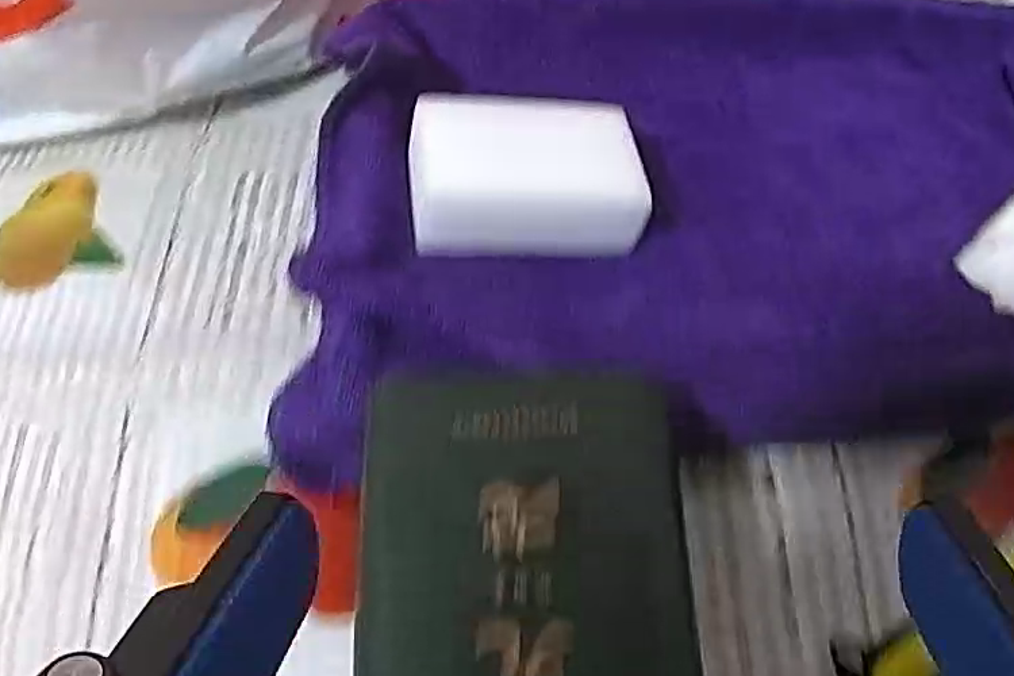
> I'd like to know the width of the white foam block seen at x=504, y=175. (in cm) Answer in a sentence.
The real-world width of the white foam block seen at x=504, y=175 is close to 5.6 cm.
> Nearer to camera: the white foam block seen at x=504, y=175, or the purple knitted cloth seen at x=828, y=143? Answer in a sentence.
Weighing the white foam block seen at x=504, y=175 against the purple knitted cloth seen at x=828, y=143 for camera distance, the nearer is the white foam block.
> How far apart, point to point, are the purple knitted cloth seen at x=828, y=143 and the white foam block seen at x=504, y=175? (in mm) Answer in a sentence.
Measured in 3D, the distance from the purple knitted cloth seen at x=828, y=143 to the white foam block seen at x=504, y=175 is 154 mm.
